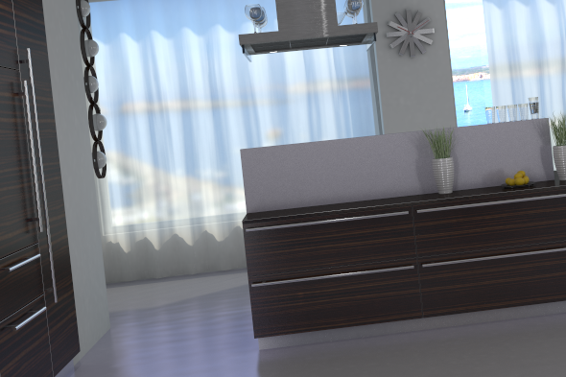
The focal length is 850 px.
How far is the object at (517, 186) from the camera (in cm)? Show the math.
Endpoints: (505, 185), (533, 185)
True span ≈ 19.9 cm
Span in the image = 533 − 505 = 28 px
Depth = focal length × true span ÷ span in the image = 850 × 19.9 ÷ 28 = 604.1 cm
